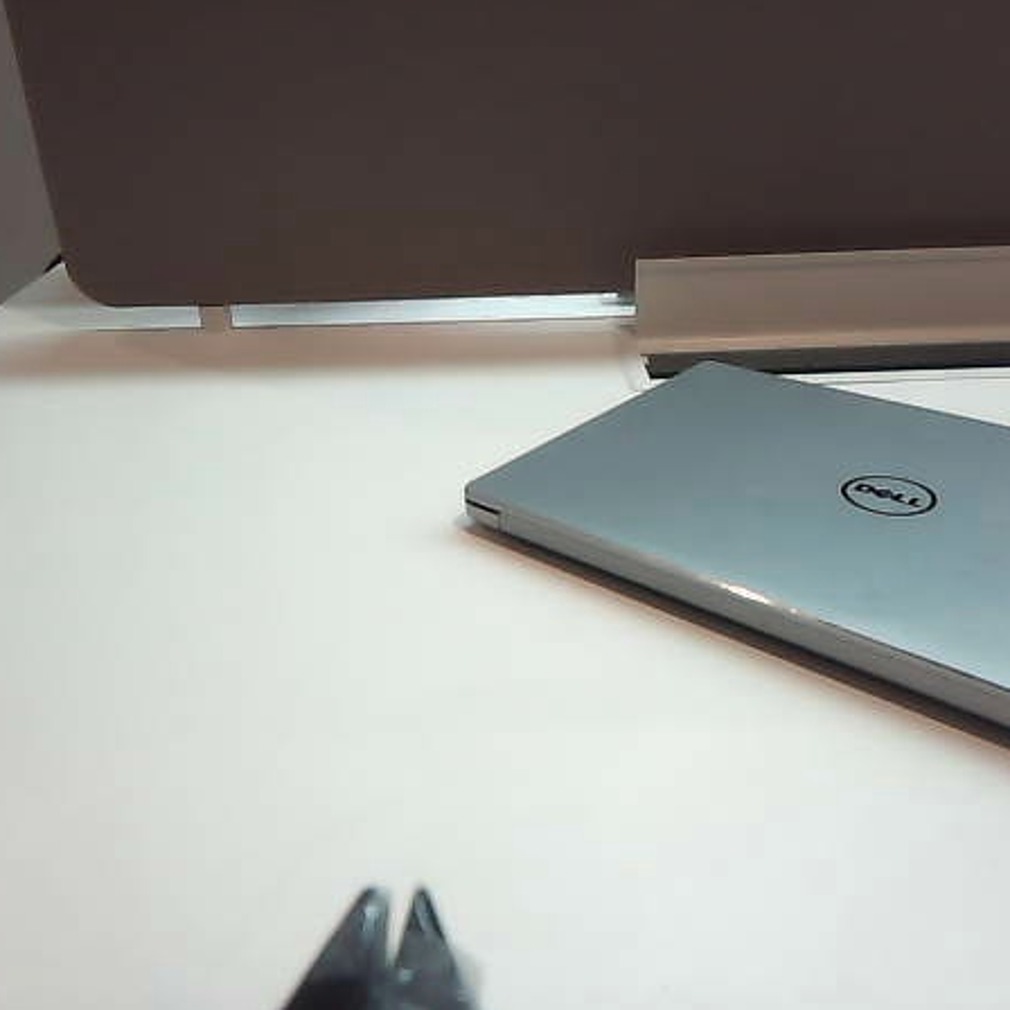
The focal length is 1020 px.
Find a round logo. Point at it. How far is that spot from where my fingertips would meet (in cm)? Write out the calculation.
Where the fingertips would meet: at (394, 929), depth ≈ 9.5 cm
Round logo: at (887, 494), depth ≈ 46.8 cm
Ahead = object depth − fingertip depth = 46.8 − 9.5 = 37.3 cm
Right of the fingertips ≈ 18.8 cm
Down from the fingertips ≈ -4.9 cm
Total distance = √(ahead² + right² + down²) = √(37.3² + 18.8² + (-4.9)²) = 42.1 cm
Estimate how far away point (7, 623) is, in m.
0.442
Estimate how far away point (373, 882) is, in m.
0.307
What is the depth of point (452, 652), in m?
0.409
